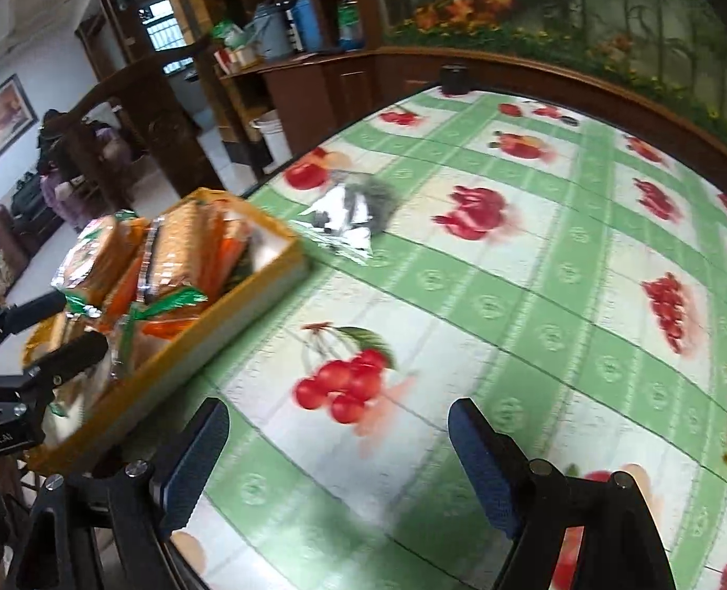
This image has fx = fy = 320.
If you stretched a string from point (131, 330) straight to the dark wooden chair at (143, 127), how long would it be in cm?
The distance separating point (131, 330) and the dark wooden chair at (143, 127) is roughly 56.2 centimeters.
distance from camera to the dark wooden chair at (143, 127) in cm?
The picture puts the dark wooden chair at (143, 127) at a depth of 49.4 centimeters.
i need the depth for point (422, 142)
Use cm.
By my estimate, point (422, 142) is 39.3 centimeters from the camera.
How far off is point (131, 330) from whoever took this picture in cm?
Measured from the camera, point (131, 330) is 19.6 centimeters away.
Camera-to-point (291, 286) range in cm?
Measured from the camera, point (291, 286) is 25.2 centimeters away.
